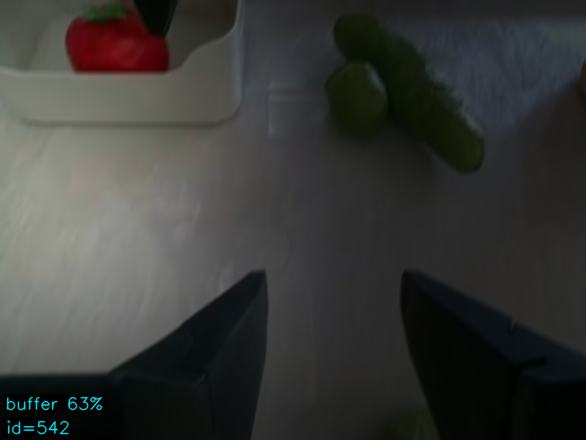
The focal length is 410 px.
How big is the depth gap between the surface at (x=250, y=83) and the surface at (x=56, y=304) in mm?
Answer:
84
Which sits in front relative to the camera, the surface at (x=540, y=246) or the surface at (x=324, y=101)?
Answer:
surface at (x=540, y=246)
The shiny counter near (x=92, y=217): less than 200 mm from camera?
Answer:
No.
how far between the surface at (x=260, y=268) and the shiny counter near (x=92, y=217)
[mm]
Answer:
126
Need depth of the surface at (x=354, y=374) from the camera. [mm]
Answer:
245
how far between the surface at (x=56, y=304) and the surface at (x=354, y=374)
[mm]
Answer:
192
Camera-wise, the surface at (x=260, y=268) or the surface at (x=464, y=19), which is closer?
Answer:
surface at (x=260, y=268)
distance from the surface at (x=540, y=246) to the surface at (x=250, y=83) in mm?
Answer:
256
